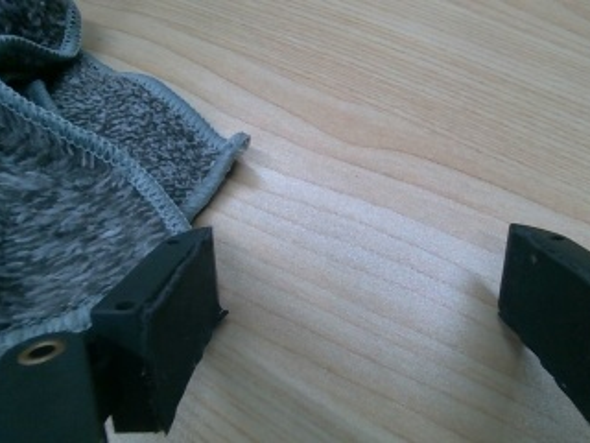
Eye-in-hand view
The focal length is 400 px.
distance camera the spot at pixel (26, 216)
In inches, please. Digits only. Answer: 5.0
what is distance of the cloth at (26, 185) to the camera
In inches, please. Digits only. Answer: 5.2
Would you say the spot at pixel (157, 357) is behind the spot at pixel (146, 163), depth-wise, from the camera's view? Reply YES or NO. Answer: NO
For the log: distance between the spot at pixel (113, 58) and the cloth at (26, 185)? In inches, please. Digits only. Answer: 2.7
